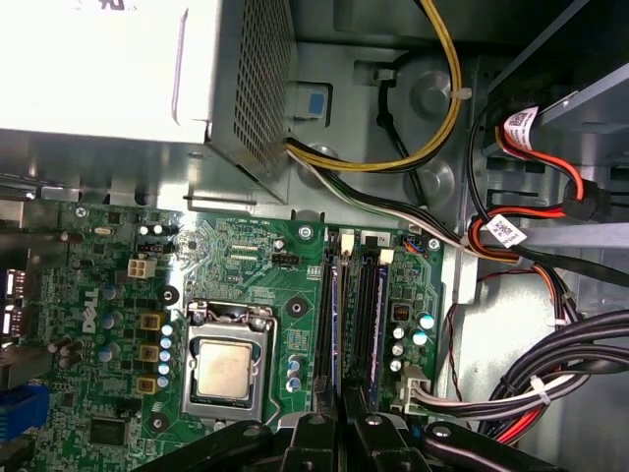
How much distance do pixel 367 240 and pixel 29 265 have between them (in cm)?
19.3

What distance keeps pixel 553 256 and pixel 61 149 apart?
0.581ft

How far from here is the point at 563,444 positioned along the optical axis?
0.773 feet

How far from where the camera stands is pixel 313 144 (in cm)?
23.3

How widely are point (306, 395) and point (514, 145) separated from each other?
166mm

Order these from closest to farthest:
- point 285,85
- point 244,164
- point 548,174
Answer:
1. point 244,164
2. point 285,85
3. point 548,174

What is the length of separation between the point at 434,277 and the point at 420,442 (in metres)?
0.132

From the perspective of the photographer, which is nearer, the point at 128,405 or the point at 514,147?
the point at 514,147

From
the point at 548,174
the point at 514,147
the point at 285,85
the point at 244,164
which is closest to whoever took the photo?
the point at 244,164

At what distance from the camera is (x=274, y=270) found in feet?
0.733

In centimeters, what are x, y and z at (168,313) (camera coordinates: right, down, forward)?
(-8.4, 4.2, 22.6)

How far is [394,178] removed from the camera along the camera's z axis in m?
0.230

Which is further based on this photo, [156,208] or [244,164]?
[156,208]

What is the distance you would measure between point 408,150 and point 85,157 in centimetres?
17.2

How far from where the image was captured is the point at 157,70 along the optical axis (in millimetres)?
82

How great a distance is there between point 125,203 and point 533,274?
0.249 m

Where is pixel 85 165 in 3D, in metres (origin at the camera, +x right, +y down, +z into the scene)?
(-0.080, -0.027, 0.136)

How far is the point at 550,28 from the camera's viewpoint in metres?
0.162

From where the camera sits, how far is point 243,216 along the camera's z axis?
0.737 feet

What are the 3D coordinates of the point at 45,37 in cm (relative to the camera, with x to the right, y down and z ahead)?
(-5.8, -4.4, 8.3)

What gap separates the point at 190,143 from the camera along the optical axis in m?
0.083

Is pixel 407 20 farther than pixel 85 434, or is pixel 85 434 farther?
pixel 85 434

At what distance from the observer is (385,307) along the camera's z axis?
0.199m
